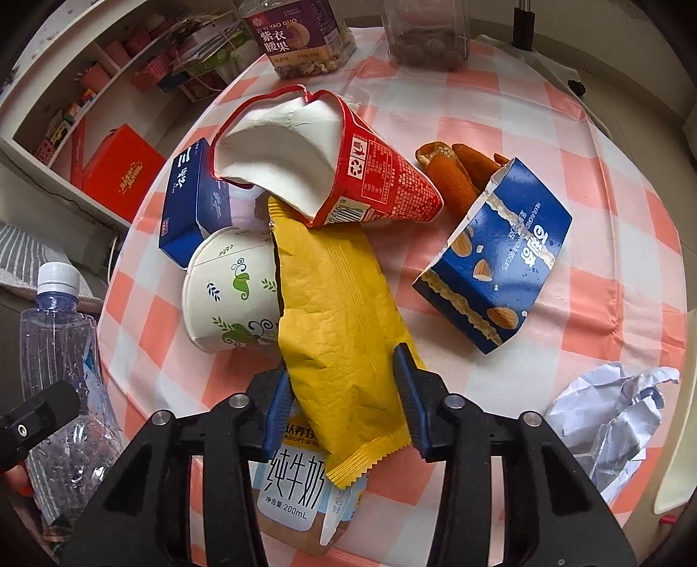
Q: What's the camera depth reading for the crushed red cup seen at <349, 175>, in millimetres?
A: 104
Q: What depth does the camera see the point at <227, 169> at, in millimetres?
A: 129
Q: Any idea how far the torn blue biscuit box seen at <497, 257> is from the dark blue box seen at <187, 205>, in millimetres?
A: 192
